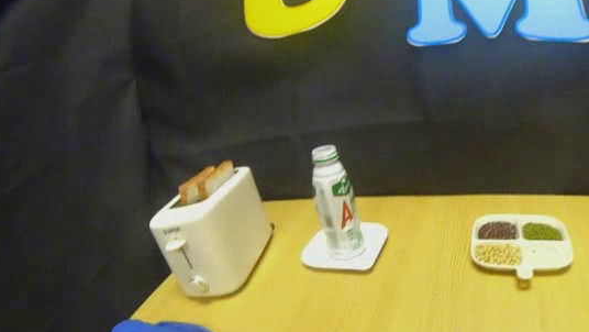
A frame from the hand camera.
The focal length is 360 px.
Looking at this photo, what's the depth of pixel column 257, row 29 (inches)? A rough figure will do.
25 inches.
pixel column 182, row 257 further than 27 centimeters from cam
Yep.
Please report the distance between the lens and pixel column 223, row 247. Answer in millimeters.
476 millimeters.
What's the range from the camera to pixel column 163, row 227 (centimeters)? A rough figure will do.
47 centimeters.
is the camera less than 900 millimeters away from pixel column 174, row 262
Yep.
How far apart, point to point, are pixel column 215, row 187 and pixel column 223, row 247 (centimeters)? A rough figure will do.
10 centimeters.
